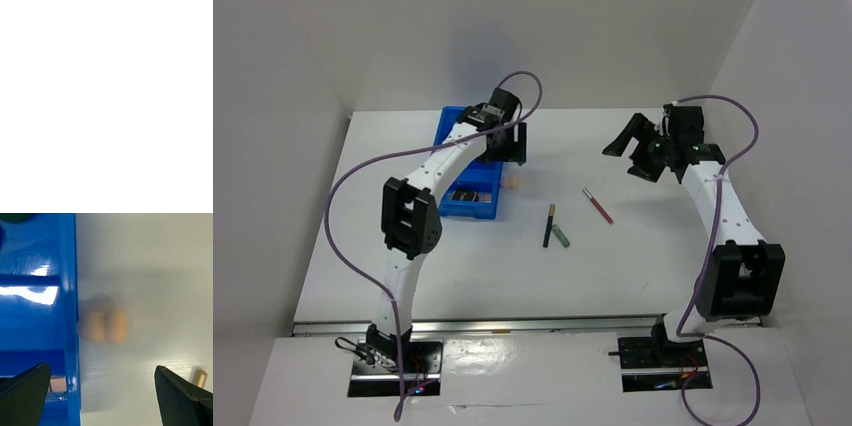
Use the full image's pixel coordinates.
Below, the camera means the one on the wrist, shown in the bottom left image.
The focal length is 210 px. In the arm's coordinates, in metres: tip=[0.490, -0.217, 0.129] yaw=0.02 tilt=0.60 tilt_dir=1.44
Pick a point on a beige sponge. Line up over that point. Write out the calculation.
Beige sponge: pixel (103, 326)
Spot straight below the gripper: (95, 332)
Offset right in the picture ≈ 0.009 m
Offset up in the picture ≈ 0.008 m
Picture right, in the arm's axes = (cos(yaw), sin(yaw)) = (cos(0.02), sin(0.02)) = (1.000, 0.020)
Picture up, in the arm's axes = (-sin(yaw), cos(yaw)) = (-0.020, 1.000)
Move = offset right · picture right + offset up · picture up = 0.009 · (1.000, 0.020) + 0.008 · (-0.020, 1.000) = (0.009, 0.008) m
New position = tip + move = (0.490, -0.217) + (0.009, 0.008) = (0.499, -0.209) m
Length of the move = √(0.009² + 0.008²) = 0.012 m
Lined up already (within 0.02 m)? 0.012 < 0.02, so yes
